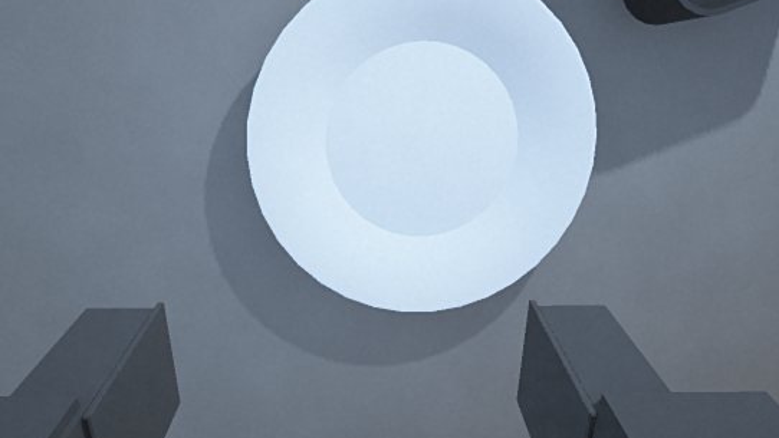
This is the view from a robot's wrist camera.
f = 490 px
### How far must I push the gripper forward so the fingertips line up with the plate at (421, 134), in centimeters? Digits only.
26.7

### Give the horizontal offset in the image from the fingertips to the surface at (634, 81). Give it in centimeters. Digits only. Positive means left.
-20.9

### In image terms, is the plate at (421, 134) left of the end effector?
Nope

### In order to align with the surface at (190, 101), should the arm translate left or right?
left

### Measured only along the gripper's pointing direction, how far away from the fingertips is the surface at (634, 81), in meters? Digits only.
0.297

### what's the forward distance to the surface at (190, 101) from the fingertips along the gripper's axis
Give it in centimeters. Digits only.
25.7

